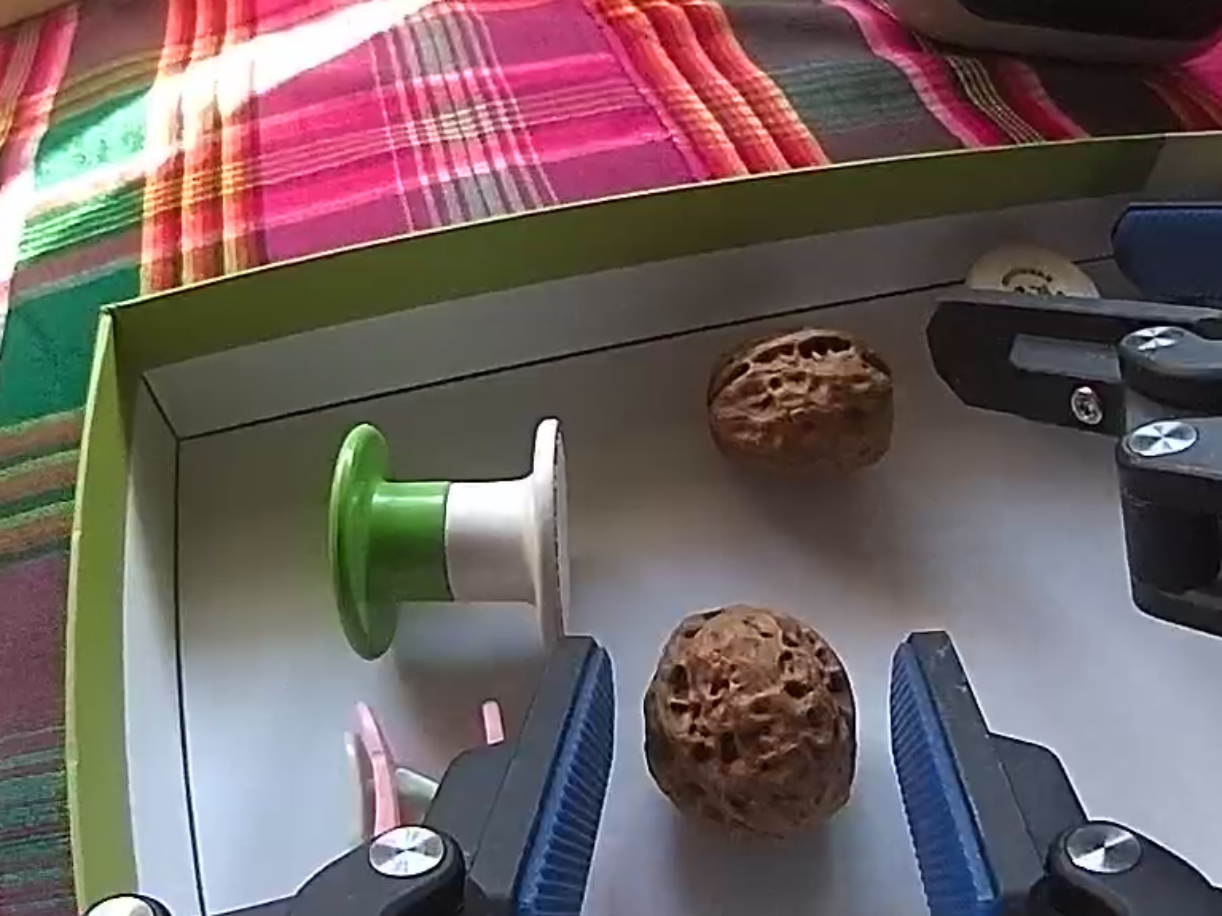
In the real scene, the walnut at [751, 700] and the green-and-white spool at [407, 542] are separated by five centimetres, point to point.
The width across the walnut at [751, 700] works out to three centimetres.
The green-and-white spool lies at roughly twelve centimetres from the camera.
